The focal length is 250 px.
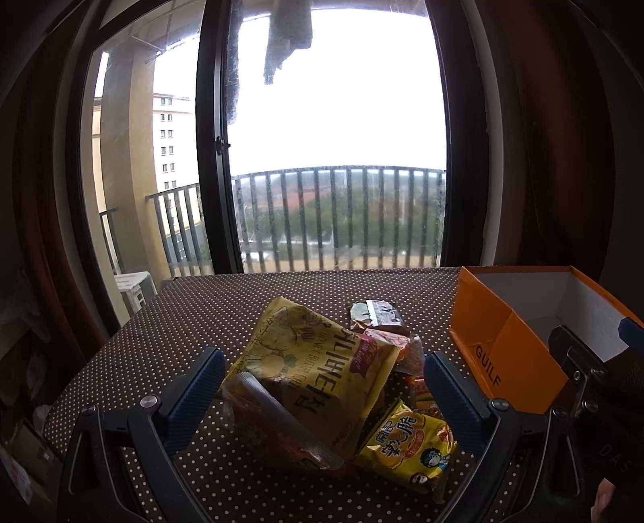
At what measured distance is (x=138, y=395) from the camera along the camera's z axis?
0.790 feet

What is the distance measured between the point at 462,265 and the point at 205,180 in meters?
0.843

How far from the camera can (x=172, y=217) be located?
1807 millimetres

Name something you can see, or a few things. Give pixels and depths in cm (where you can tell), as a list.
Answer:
- dark silver-topped packet [376,316]: 37.3 cm
- brown polka-dot table [209,314]: 43.6 cm
- small yellow noodle packet [407,447]: 17.7 cm
- orange box [483,342]: 26.2 cm
- clear reddish packet [278,427]
- yellow chip bag [314,370]: 21.5 cm

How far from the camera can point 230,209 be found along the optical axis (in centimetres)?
70.0

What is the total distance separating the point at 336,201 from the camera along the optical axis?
72.3 cm

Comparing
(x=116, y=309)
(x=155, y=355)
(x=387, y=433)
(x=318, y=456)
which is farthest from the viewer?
(x=116, y=309)

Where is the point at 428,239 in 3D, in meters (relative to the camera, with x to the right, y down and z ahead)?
(0.345, -0.132, 0.764)

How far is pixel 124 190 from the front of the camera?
1516mm

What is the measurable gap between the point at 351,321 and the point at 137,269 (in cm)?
230.9

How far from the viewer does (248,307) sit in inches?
17.91

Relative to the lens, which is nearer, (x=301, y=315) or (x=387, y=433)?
(x=387, y=433)

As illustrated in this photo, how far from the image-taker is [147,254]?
1782 millimetres

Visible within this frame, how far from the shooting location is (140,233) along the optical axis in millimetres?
1689

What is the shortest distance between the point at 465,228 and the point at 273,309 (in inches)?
26.18

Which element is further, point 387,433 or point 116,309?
point 116,309

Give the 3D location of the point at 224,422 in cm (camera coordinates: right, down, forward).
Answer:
(-11.3, 16.0, 22.8)

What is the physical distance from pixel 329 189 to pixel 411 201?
0.851ft
